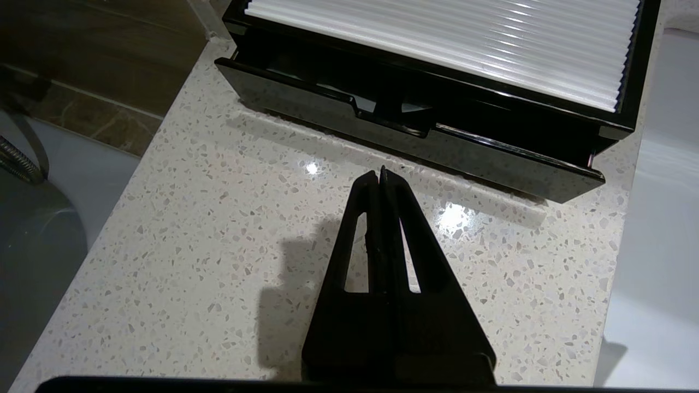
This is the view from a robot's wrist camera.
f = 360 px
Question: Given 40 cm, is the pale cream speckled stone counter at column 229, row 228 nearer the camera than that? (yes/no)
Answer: Yes.

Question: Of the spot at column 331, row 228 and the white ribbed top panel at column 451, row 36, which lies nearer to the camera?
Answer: white ribbed top panel at column 451, row 36

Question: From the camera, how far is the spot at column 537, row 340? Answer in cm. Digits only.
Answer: 19.9

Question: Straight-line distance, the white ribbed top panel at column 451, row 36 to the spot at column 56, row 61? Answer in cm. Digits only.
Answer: 57.2

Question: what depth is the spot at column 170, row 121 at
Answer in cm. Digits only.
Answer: 25.8

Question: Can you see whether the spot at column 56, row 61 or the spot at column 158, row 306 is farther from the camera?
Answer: spot at column 56, row 61

